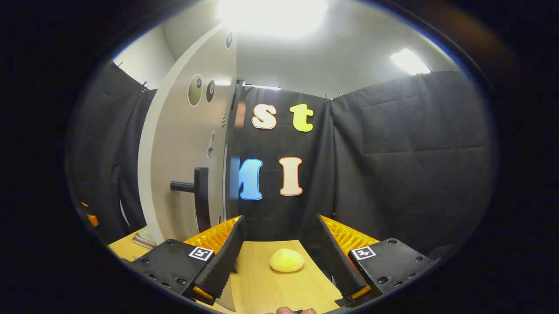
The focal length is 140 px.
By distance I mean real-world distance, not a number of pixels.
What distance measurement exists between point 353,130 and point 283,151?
0.53 m

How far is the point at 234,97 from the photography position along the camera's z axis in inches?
15.51

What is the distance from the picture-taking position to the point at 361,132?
2.634 feet

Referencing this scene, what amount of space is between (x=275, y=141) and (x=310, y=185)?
440mm

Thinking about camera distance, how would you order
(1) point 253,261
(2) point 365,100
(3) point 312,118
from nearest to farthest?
(1) point 253,261
(2) point 365,100
(3) point 312,118

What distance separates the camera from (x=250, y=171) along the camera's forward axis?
2.870 feet

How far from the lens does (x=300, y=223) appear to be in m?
0.94

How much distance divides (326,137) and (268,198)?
0.68 m

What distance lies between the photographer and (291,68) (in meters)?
1.05

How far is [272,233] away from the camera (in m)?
0.88

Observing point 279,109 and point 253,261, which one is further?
point 279,109

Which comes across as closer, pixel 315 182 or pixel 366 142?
pixel 366 142

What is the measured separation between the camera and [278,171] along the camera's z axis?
96.0cm

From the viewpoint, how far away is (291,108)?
1077 mm

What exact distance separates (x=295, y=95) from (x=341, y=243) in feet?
4.12

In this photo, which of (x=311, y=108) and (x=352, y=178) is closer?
(x=352, y=178)

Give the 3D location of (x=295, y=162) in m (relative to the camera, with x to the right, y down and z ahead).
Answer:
(0.107, 0.021, 1.002)

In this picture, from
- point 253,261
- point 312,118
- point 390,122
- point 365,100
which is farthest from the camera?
point 312,118

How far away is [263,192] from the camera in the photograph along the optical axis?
90.5 centimetres

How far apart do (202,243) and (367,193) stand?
0.84 meters

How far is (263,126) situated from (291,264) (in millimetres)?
960

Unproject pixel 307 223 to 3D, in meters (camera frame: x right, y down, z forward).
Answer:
(0.199, 0.537, 0.936)

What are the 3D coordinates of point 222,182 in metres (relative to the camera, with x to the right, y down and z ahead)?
(-0.159, 0.070, 0.362)
